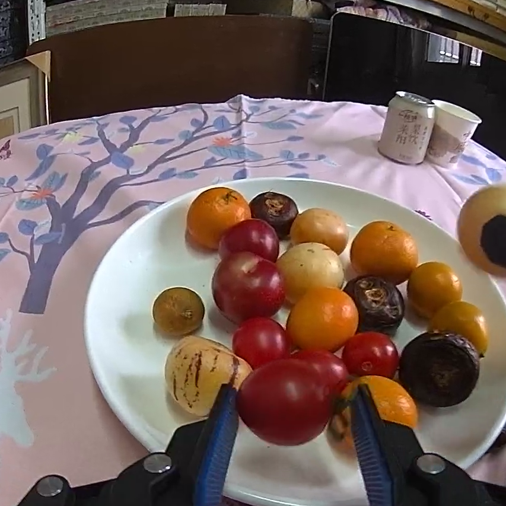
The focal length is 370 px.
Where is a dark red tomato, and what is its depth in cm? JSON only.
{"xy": [369, 352], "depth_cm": 17.4}
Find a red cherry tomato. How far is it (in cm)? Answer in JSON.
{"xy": [260, 339], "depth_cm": 17.5}
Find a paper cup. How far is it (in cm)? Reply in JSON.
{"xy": [454, 124], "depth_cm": 40.8}
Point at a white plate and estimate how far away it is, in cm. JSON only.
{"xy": [151, 258], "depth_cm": 22.8}
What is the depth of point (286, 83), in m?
1.009
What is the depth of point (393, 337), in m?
0.218
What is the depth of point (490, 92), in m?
1.096
